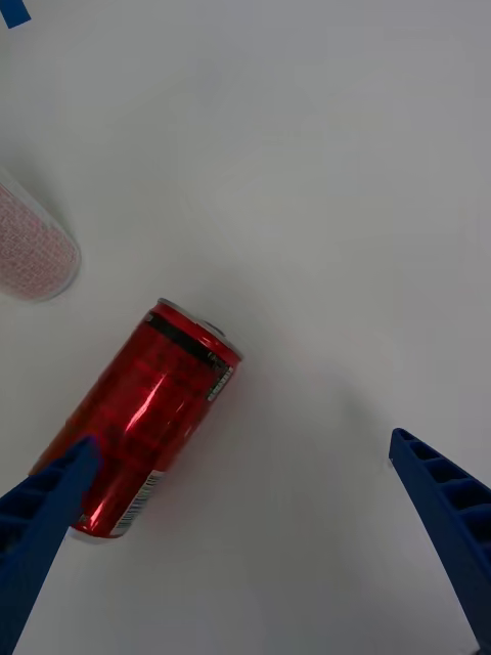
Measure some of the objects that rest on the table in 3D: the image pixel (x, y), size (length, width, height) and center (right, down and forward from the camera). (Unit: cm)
- red soda can: [166, 378], [9.8, 4.8, 5.2], [-4.6, 4.2, 19.4] cm

